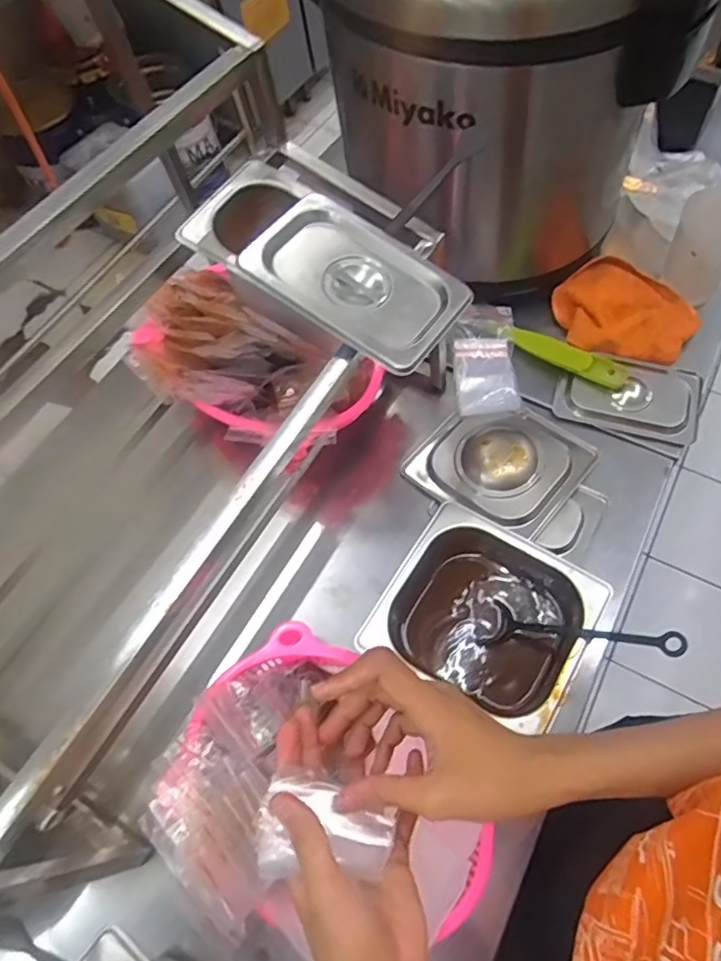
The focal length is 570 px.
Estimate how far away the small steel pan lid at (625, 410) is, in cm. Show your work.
Opposite edges: (557, 381), (698, 412)
True size ≈ 17.6 cm
Size in pixels = √((698 − 557)² + (412 − 381)²) = 144 px
Depth = focal length × true size / size in pixels = 570 × 17.6 / 144 = 69.7 cm
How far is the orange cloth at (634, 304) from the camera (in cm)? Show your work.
Opposite edges: (558, 285), (680, 356)
True size ≈ 18.2 cm
Size in pixels = √((680 − 558)² + (356 − 285)²) = 141 px
Depth = focal length × true size / size in pixels = 570 × 18.2 / 141 = 73.6 cm
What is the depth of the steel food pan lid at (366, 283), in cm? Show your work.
Opposite edges: (270, 225), (443, 338)
True size ≈ 17.1 cm
Size in pixels = √((443 − 270)² + (338 − 225)²) = 207 px
Depth = focal length × true size / size in pixels = 570 × 17.1 / 207 = 47.1 cm
